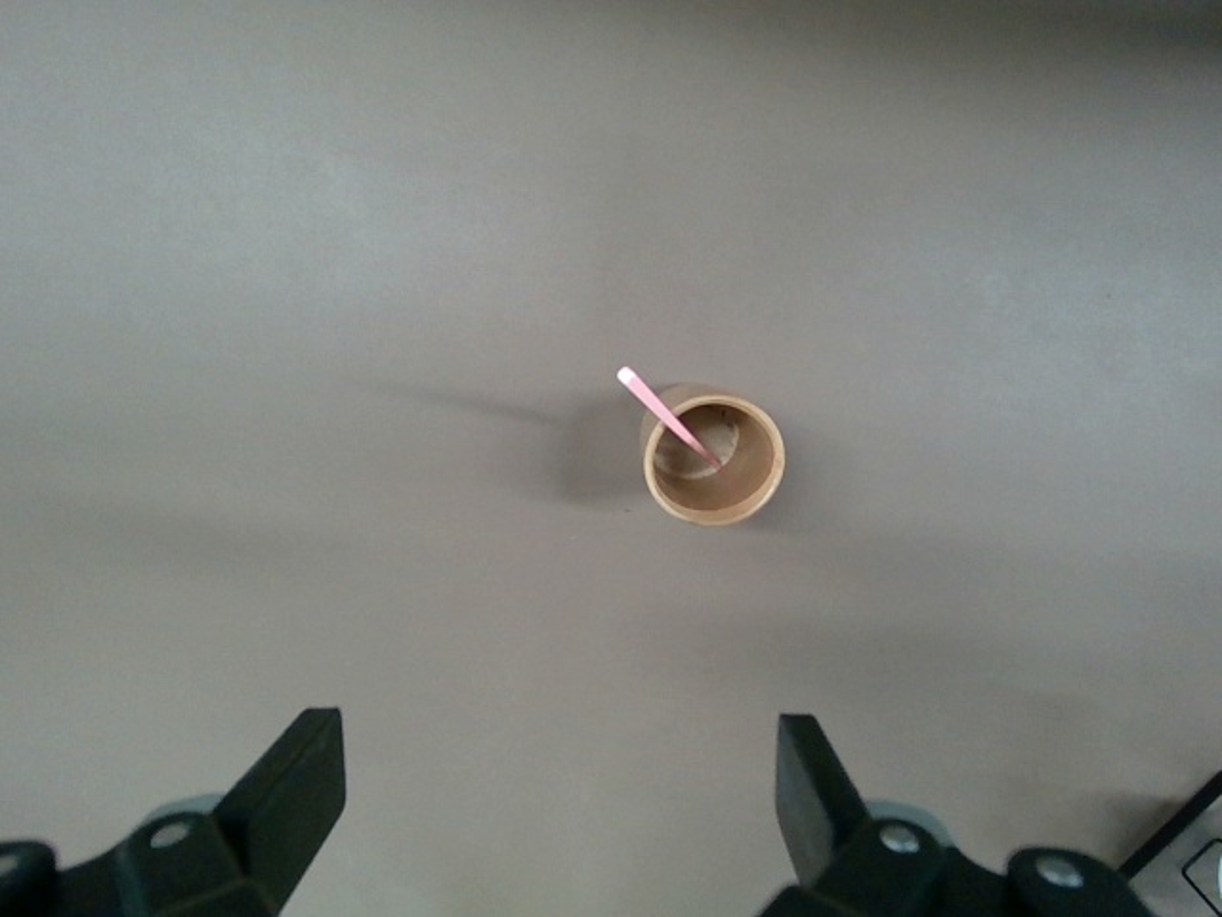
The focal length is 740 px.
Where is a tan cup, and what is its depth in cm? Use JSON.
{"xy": [711, 495], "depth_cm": 50.2}
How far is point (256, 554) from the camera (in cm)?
58.0
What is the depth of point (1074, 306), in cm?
54.5
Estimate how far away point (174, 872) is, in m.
0.10
